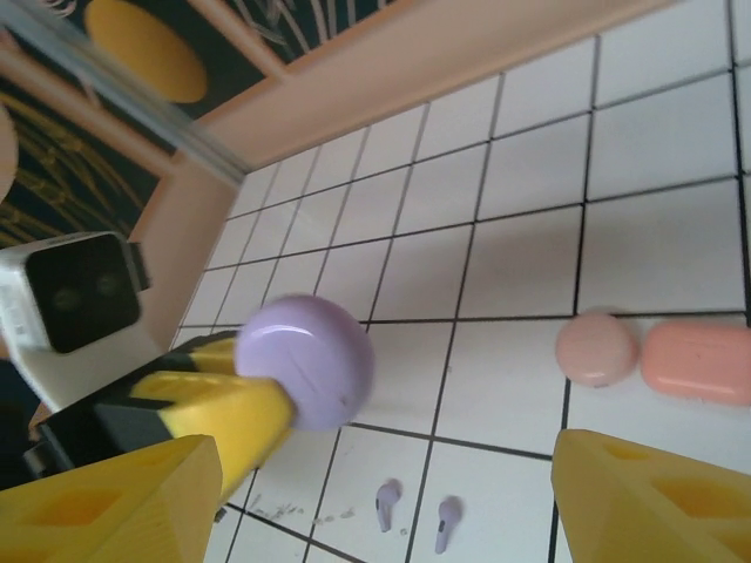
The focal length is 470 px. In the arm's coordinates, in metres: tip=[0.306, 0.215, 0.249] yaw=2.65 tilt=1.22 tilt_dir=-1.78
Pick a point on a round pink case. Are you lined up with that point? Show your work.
Round pink case: at (596, 348)
Going straight down, the gripper lands: below the image
Error right in the image ≈ 0.009 m
Error up in the image ≈ 0.119 m
Image right, in the arm's axes = (cos(yaw), sin(yaw)) = (cos(2.65), sin(2.65)) = (-0.882, 0.472)
Image up, in the arm's axes = (-sin(yaw), cos(yaw)) = (-0.472, -0.882)
Move = error right · image right + error up · image up = 0.009 · (-0.882, 0.472) + 0.119 · (-0.472, -0.882) = (-0.064, -0.101) m
Target = tip + move = (0.306, 0.215) + (-0.064, -0.101) = (0.242, 0.114) m
Distance to move = √((-0.064)² + (-0.101)²) = 0.120 m
Lined up (within 0.02 m)? 0.120 ≥ 0.02, so no
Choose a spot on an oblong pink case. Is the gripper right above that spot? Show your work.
Oblong pink case: at (698, 361)
Going straight down, the gripper lands: below the image
Error right in the image ≈ 0.057 m
Error up in the image ≈ 0.093 m
Image right, in the arm's axes = (cos(yaw), sin(yaw)) = (cos(2.65), sin(2.65)) = (-0.882, 0.472)
Image up, in the arm's axes = (-sin(yaw), cos(yaw)) = (-0.472, -0.882)
Move = error right · image right + error up · image up = 0.057 · (-0.882, 0.472) + 0.093 · (-0.472, -0.882) = (-0.094, -0.055) m
Target = tip + move = (0.306, 0.215) + (-0.094, -0.055) = (0.212, 0.160) m
Distance to move = √((-0.094)² + (-0.055)²) = 0.109 m
Lined up (within 0.02 m)? 0.109 ≥ 0.02, so no
